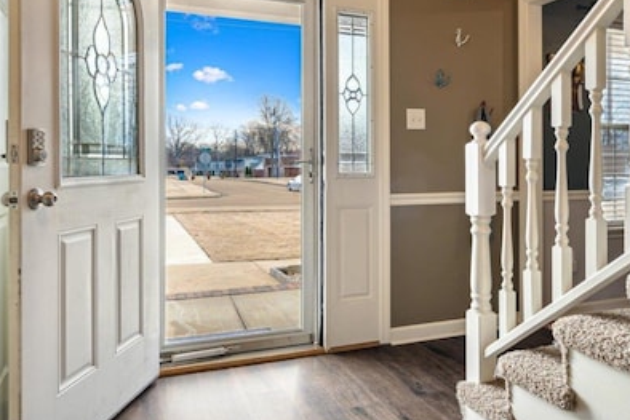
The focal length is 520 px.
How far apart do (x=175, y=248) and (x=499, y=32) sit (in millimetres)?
2342

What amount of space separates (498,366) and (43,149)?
1644mm

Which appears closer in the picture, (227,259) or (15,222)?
(15,222)

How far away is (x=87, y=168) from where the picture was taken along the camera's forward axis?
76.8 inches

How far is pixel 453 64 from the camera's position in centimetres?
293

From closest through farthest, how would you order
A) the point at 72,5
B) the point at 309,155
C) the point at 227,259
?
the point at 72,5 → the point at 309,155 → the point at 227,259

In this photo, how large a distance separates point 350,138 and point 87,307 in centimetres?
151

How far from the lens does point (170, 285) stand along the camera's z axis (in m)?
3.61

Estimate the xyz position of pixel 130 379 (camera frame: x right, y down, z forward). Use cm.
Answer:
(-75, 69, 222)

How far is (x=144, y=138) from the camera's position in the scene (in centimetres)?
225

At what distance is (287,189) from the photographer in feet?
9.65

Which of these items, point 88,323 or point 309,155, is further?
point 309,155

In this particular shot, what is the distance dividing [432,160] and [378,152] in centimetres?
36

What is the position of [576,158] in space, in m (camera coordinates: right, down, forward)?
(1.79, -0.35, 3.45)

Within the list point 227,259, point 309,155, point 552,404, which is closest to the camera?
point 552,404

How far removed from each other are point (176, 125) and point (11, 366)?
5.19ft

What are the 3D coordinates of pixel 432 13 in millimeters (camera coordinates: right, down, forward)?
(679, -1135, 2866)

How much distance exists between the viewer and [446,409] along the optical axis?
7.03 feet

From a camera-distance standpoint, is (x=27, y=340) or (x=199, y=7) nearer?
(x=27, y=340)

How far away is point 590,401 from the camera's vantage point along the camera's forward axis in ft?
4.63

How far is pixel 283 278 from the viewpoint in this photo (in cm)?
338

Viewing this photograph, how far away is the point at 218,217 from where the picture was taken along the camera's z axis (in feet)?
10.4

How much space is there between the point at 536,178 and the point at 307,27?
1599mm
